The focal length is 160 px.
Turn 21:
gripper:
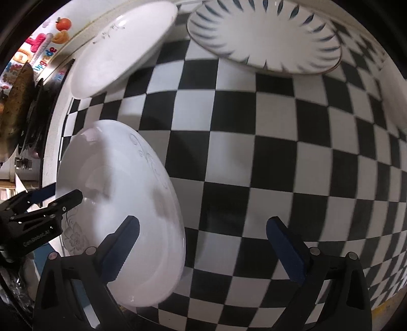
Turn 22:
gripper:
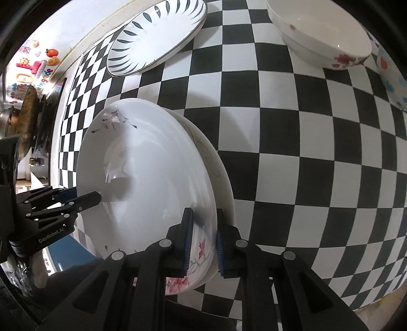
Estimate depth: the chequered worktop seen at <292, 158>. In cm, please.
about 15.8 centimeters
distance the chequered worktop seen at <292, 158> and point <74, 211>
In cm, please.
about 27.6 centimeters
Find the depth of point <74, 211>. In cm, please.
about 14.4 centimeters
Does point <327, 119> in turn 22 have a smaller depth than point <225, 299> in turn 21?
yes
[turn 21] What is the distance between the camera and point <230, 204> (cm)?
about 16.8 centimeters
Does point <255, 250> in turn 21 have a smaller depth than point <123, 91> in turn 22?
yes
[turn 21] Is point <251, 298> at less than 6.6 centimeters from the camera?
no
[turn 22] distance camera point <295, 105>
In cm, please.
about 15.2 centimeters
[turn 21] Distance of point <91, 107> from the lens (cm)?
about 21.8 centimeters
